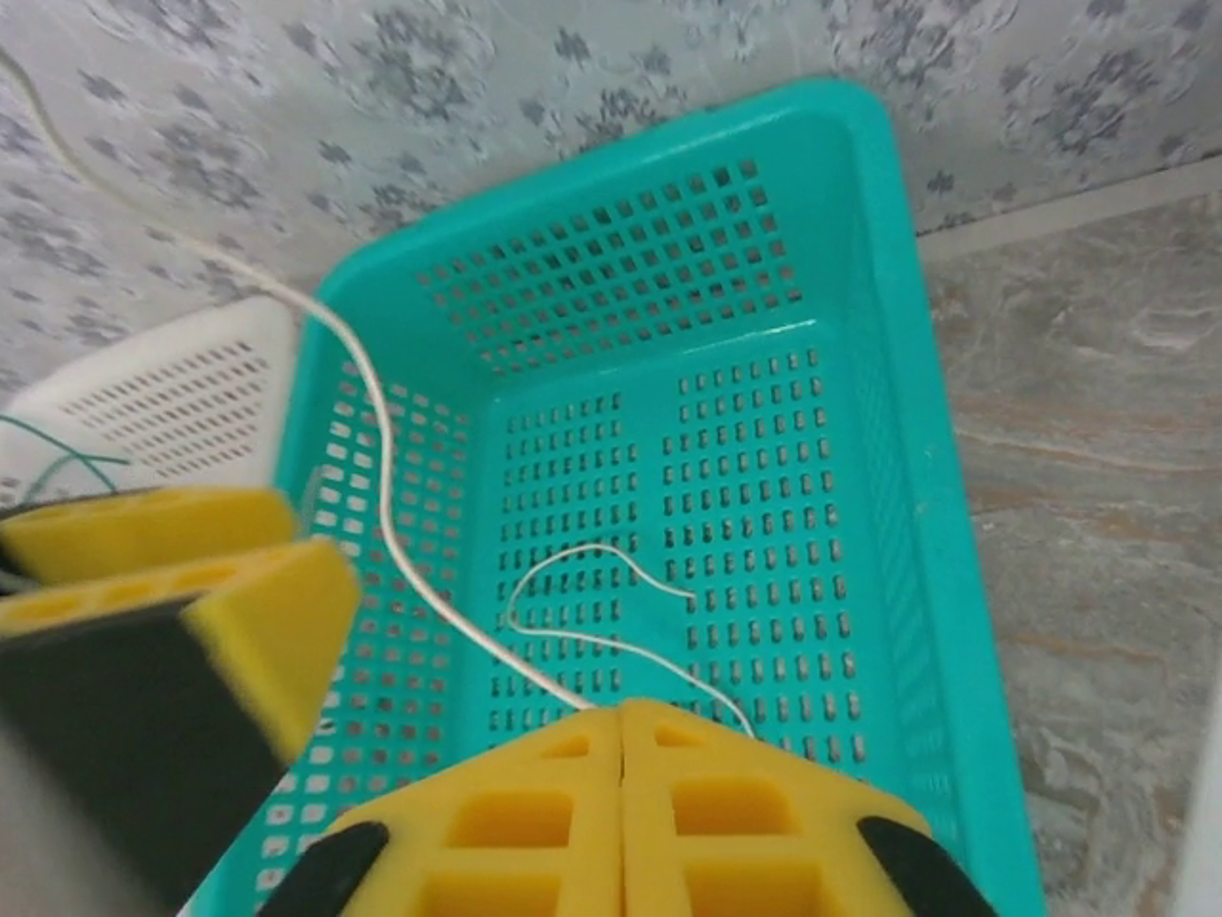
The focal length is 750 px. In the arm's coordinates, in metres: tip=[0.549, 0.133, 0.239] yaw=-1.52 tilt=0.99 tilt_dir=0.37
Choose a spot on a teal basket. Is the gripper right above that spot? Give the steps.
Teal basket: pixel (655, 348)
Going straight down, the gripper lands at: (886, 801)
Error right in the picture ≈ -0.071 m
Error up in the picture ≈ 0.207 m
Picture right, in the arm's axes = (cos(yaw), sin(yaw)) = (cos(-1.52), sin(-1.52)) = (0.051, -0.999)
Picture up, in the arm's axes = (-sin(yaw), cos(yaw)) = (0.999, 0.051)
Move = error right × picture right + error up × picture up = -0.071 × (0.051, -0.999) + 0.207 × (0.999, 0.051) = (0.203, 0.081) m
Target = tip + move = (0.549, 0.133) + (0.203, 0.081) = (0.752, 0.214) m
Distance to move = √(0.203² + 0.081²) = 0.219 m
Lined up (within 0.02 m)? 0.219 ≥ 0.02, so no
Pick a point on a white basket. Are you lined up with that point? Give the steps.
White basket: pixel (184, 400)
Going straight down, the gripper lands at: (886, 801)
Error right in the picture ≈ -0.346 m
Error up in the picture ≈ 0.225 m
Picture right, in the arm's axes = (cos(yaw), sin(yaw)) = (cos(-1.52), sin(-1.52)) = (0.051, -0.999)
Picture up, in the arm's axes = (-sin(yaw), cos(yaw)) = (0.999, 0.051)
Move = error right × picture right + error up × picture up = -0.346 × (0.051, -0.999) + 0.225 × (0.999, 0.051) = (0.207, 0.357) m
Target = tip + move = (0.549, 0.133) + (0.207, 0.357) = (0.756, 0.490) m
Distance to move = √(0.207² + 0.357²) = 0.413 m
Lined up (within 0.02 m)? 0.413 ≥ 0.02, so no
